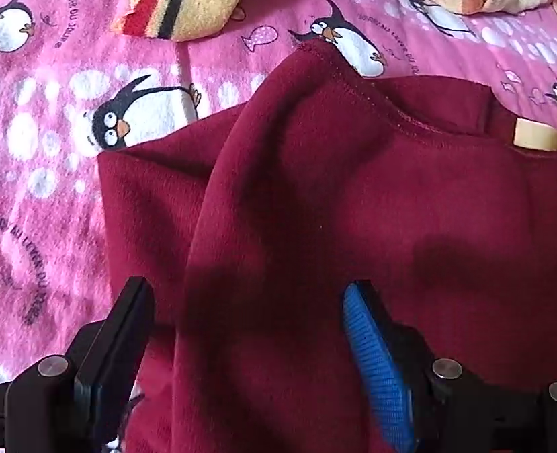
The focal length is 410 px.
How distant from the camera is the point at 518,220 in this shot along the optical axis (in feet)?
0.554

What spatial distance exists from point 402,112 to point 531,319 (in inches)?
4.34

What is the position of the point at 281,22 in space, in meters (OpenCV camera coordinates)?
(0.003, -0.108, 0.202)

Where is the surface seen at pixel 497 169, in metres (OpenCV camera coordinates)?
(0.103, -0.025, 0.173)

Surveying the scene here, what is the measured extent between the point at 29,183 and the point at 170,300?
8.9 cm

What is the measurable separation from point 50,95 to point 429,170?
17.6 centimetres

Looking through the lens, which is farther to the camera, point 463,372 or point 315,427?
point 315,427

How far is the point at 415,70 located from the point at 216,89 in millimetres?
117

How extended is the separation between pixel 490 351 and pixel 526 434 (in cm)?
8.7

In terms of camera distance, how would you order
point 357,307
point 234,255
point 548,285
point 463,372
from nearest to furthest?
point 463,372
point 357,307
point 234,255
point 548,285

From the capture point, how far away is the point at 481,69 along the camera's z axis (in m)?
0.232

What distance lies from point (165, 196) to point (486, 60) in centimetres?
22.9

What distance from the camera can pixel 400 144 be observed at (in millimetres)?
171

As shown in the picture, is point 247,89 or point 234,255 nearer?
point 234,255

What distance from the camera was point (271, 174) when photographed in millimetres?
148

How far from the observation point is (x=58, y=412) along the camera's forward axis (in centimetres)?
6.7

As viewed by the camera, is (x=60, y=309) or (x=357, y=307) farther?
(x=60, y=309)

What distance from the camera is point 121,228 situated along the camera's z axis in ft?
0.480

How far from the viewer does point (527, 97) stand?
231mm

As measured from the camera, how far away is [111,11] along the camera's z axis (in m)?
0.184

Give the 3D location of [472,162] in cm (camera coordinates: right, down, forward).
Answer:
(8.9, -2.7, 17.3)

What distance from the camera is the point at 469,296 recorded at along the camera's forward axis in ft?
0.511

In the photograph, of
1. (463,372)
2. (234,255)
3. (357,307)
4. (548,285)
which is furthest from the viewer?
(548,285)
